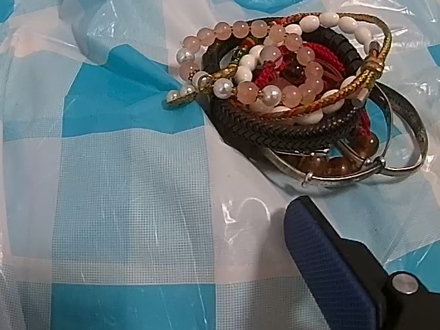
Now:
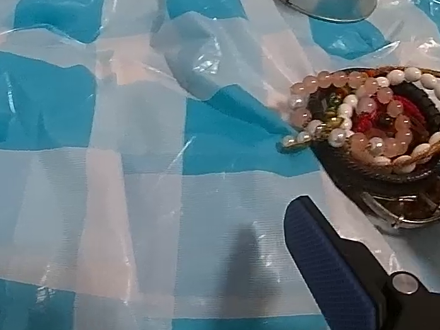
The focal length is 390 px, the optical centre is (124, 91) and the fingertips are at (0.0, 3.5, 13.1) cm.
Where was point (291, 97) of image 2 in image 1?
[182, 51]
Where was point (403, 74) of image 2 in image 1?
[318, 19]
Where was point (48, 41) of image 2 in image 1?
out of view
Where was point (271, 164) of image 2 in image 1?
[153, 121]
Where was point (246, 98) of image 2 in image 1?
[135, 57]
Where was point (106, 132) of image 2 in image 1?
out of view
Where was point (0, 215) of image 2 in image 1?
out of view
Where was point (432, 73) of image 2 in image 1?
[352, 17]
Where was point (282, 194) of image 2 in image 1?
[161, 153]
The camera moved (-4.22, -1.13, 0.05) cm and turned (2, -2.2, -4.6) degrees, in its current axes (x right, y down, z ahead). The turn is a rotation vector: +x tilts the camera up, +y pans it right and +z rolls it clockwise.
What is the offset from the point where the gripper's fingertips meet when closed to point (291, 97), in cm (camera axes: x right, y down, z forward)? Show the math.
In image 1: (182, 51)
Lens distortion: too large to triangulate
Depth by eye ≈ 16.0 cm
Right of the camera ≈ 7.3 cm
Down from the camera ≈ 0.3 cm
From the fingertips = (right, down, depth) - fingertips = (7.3, 0.3, 16.0) - (0.0, 3.5, 13.1) = (7.3, -3.2, 2.9) cm
Would the fingertips close on that exact spot? no
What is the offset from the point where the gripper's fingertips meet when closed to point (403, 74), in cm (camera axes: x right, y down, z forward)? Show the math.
In image 1: (318, 19)
Lens distortion: too large to triangulate
Depth by eye ≈ 15.9 cm
Right of the camera ≈ 14.1 cm
Down from the camera ≈ -0.8 cm
From the fingertips = (right, down, depth) - fingertips = (14.1, -0.8, 15.9) - (0.0, 3.5, 13.1) = (14.1, -4.3, 2.8) cm
Would the fingertips close on that exact spot? no
